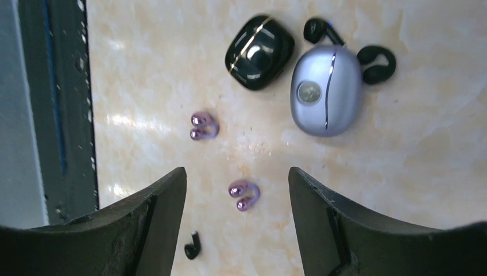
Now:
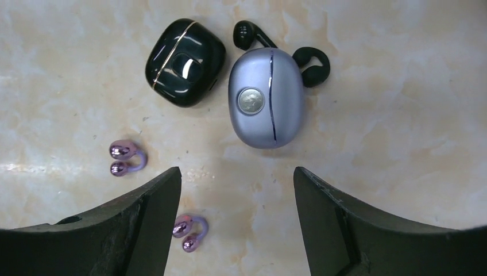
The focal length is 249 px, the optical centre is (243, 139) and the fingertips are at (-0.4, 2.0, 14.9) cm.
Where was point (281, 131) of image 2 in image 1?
[334, 123]
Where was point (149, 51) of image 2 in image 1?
[231, 40]
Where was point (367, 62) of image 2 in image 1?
[440, 64]
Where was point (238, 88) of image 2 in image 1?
[300, 80]
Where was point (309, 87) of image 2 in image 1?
[370, 84]
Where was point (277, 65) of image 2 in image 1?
[338, 63]
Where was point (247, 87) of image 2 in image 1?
[308, 80]
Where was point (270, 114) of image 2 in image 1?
[325, 107]
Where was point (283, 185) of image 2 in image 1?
[331, 171]
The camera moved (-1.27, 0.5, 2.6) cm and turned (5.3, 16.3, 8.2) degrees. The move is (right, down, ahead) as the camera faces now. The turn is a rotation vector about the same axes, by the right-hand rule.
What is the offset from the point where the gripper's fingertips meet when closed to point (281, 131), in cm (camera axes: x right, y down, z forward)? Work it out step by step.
In image 1: (334, 123)
Lens distortion: small
With the camera's turn undone = (334, 123) rotated by (-5.3, -16.3, -8.2) degrees = (258, 139)
Parallax in x = 258 - 281 = -23 px
Pixels from centre = 258 - 243 = 15 px
Depth = (focal length * move right - pixels from centre * move ahead) / parallax = (249 * (-1.27) - 15 * 2.6) / (-23) = (-316.23 - 39) / (-23) = -355.23 / (-23) = 15.4 cm
Right of the camera = (x - centre x) * depth / focal length = (281 - 243) * 15.4 / 249 = 2.4 cm
Down from the camera = (y - centre y) * depth / focal length = (131 - 139) * 15.4 / 249 = -0.5 cm
Offset = (right, down, depth) - fingertips = (2.4, -0.5, 15.4) - (-0.4, 2.0, 14.9) = (2.8, -2.5, 0.5) cm
Between the fingers? no
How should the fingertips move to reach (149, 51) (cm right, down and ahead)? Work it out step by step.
In image 1: (231, 40)
Lens distortion: small, but the point shifts too little to triangulate reliably
Depth ≈ 17.9 cm
Right of the camera = (x - centre x) * depth / focal length = (149 - 243) * 17.9 / 249 = -6.8 cm
Down from the camera = (y - centre y) * depth / focal length = (51 - 139) * 17.9 / 249 = -6.3 cm
Offset = (right, down, depth) - fingertips = (-6.8, -6.3, 17.9) - (-0.4, 2.0, 14.9) = (-6.4, -8.3, 3.0) cm
Between the fingers? no
